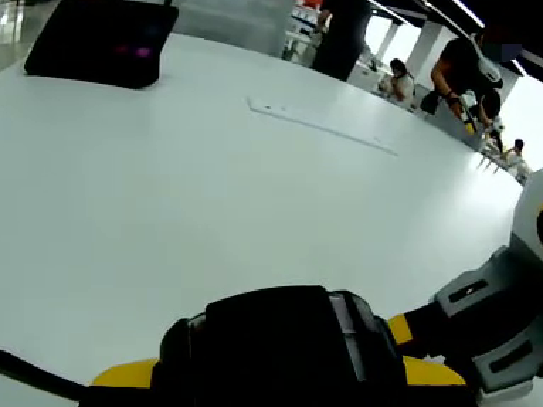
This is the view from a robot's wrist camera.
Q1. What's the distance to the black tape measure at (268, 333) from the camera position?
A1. In this image, the depth of the black tape measure at (268, 333) is roughly 7.6 cm.

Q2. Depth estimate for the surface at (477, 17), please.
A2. The surface at (477, 17) appears at a camera distance of 350.8 cm.

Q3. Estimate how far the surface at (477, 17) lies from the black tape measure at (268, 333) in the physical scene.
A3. The distance from the black tape measure at (268, 333) to the surface at (477, 17) is 589.9 cm.

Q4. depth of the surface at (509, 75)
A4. The surface at (509, 75) sits 438.5 cm from the camera.

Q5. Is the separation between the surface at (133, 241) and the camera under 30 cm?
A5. yes

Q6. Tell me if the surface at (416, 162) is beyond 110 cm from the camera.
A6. no

